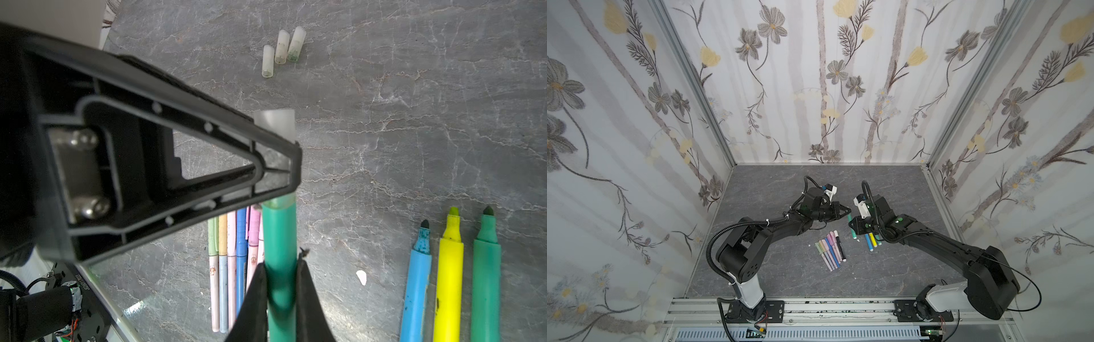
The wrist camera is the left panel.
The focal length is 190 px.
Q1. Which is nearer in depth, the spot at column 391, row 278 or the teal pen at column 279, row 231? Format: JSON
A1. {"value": "teal pen at column 279, row 231"}

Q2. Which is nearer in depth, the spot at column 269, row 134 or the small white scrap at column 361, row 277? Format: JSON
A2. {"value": "spot at column 269, row 134"}

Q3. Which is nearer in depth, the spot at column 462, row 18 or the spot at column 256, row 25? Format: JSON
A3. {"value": "spot at column 462, row 18"}

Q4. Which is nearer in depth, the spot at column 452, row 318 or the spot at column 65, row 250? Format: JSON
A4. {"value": "spot at column 65, row 250"}

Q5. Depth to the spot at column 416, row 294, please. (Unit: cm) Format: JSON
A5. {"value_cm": 15.9}

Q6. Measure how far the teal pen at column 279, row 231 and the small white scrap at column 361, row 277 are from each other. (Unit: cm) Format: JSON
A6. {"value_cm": 15.1}

